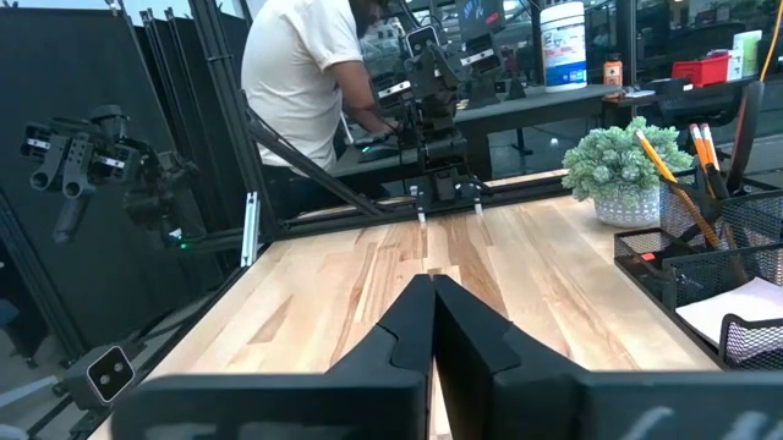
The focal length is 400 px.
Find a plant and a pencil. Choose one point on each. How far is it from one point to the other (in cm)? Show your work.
Plant: pixel (613, 171), depth ≈ 50.3 cm
Pencil: pixel (653, 157), depth ≈ 46.0 cm
Offset across the image ≈ 2.7 cm
Depth offset = 50.3 - 46.0 = 4.3 cm
Straight-line distance = sqrt(offset across the image^2 + depth offset^2) = sqrt(2.7^2 + 4.3^2) = 5.1 cm
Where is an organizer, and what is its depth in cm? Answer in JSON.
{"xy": [680, 275], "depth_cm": 35.2}
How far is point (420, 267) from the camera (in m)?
0.563
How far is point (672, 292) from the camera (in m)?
0.356
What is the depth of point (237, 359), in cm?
43.0
